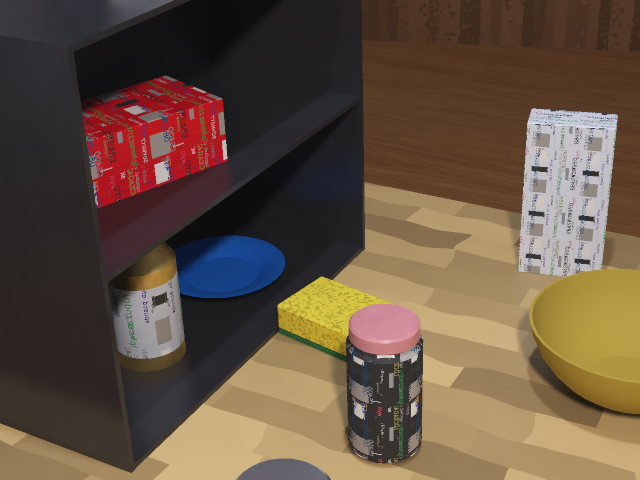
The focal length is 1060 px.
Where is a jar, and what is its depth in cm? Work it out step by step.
Position in the image: (384, 383)
Endpoints: (384, 304), (384, 463)
Apparent size = 463 - 304 = 159 px
Actual size: about 13.6 cm
Distance = focal length * actual size / apparent size = 1060 * 13.6 / 159 = 90.7 cm
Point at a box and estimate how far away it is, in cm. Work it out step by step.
Position in the image: (566, 191)
Endpoints: (523, 190), (608, 196)
Apparent size = sqrt((608 - 523)^2 + (196 - 190)^2) = 85 px
Actual size: about 8.8 cm
Distance = focal length * actual size / apparent size = 1060 * 8.8 / 85 = 109.7 cm
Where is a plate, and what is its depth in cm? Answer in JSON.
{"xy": [227, 266], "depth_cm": 120.0}
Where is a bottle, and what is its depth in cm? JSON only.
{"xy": [148, 312], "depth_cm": 100.0}
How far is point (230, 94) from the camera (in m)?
1.171
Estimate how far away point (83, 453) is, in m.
0.929
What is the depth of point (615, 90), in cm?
348.6
